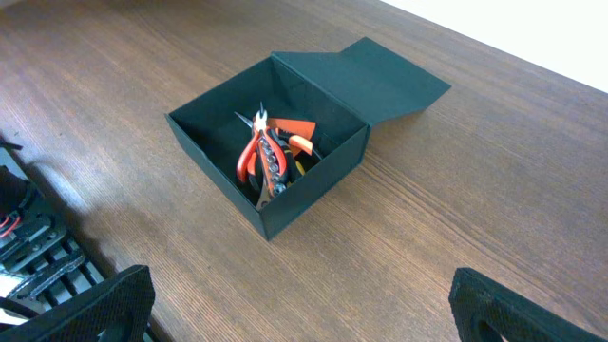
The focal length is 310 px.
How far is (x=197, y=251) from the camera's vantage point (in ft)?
1.266

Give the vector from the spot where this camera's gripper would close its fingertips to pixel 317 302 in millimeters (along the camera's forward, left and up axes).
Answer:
(257, -19, -117)

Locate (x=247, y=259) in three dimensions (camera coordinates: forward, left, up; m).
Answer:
(0.379, 0.066, -0.111)

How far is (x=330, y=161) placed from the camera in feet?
1.224

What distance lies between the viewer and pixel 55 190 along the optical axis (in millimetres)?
436

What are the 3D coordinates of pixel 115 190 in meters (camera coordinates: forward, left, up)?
(0.435, 0.264, -0.029)

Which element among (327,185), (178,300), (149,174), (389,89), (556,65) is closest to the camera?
(178,300)

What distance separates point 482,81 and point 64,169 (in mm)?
709

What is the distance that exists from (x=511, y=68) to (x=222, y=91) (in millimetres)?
531

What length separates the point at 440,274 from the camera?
368 mm

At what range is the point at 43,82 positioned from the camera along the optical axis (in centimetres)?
56.2

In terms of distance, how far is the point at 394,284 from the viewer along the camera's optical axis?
1.186 ft

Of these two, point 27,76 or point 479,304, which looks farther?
point 27,76

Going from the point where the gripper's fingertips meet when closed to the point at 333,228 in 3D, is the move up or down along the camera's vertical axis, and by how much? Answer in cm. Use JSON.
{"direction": "down", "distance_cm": 4.1}

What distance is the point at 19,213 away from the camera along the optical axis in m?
0.376

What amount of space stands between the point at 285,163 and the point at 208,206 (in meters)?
0.124

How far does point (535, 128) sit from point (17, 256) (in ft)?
2.416

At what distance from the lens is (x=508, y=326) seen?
70 mm

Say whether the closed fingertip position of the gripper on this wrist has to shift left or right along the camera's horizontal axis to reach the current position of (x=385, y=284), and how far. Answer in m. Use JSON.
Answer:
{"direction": "right", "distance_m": 0.099}

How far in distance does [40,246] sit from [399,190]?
1.490 ft

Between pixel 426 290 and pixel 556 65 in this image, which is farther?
pixel 556 65

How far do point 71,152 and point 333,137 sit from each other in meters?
0.406

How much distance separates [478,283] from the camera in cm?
8.2

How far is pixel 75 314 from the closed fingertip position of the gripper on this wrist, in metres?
0.056

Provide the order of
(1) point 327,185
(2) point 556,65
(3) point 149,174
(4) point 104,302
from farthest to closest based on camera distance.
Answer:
(2) point 556,65 → (3) point 149,174 → (1) point 327,185 → (4) point 104,302

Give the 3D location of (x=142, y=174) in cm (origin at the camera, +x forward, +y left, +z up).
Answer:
(45.0, 23.3, -0.6)

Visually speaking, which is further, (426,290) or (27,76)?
(27,76)
